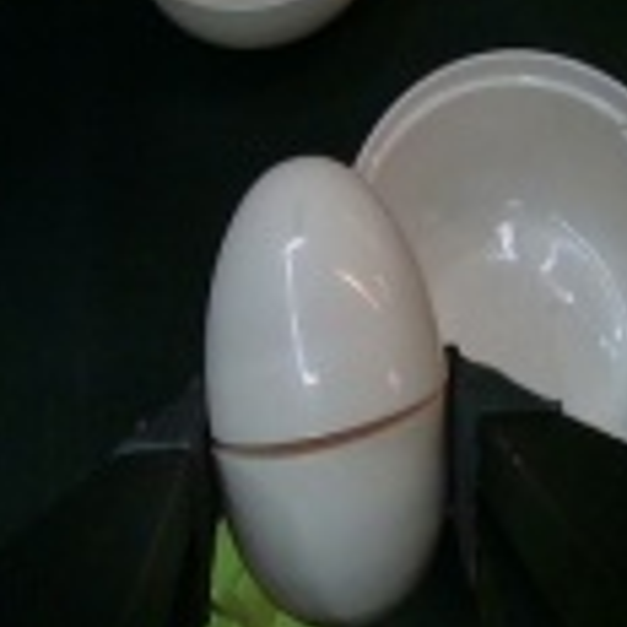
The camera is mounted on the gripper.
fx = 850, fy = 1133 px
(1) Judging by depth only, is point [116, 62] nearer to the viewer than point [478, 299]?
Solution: nope
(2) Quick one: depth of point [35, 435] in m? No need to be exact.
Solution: approx. 0.31 meters
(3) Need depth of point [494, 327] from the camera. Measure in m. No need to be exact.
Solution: approx. 0.31 meters
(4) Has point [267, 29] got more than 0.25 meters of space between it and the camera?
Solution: yep
